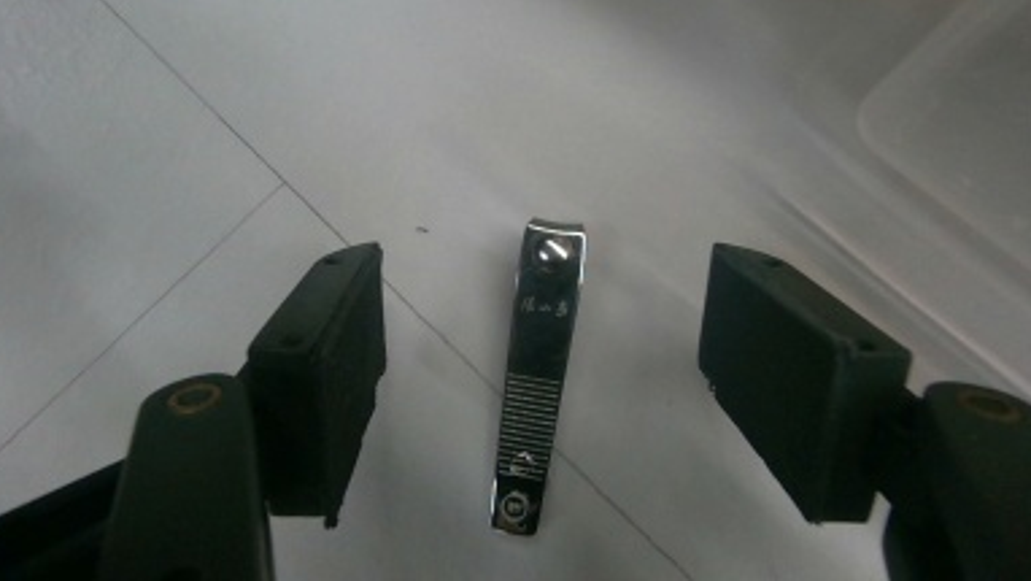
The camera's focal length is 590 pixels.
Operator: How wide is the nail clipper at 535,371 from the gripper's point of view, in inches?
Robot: 0.4 in
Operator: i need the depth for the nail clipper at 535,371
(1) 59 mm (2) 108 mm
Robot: (2) 108 mm
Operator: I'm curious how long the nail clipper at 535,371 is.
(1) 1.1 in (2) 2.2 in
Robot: (2) 2.2 in
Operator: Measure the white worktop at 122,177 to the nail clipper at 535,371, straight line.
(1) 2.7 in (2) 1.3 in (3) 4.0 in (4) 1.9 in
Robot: (3) 4.0 in
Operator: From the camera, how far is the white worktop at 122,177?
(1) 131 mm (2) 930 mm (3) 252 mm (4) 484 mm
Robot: (1) 131 mm
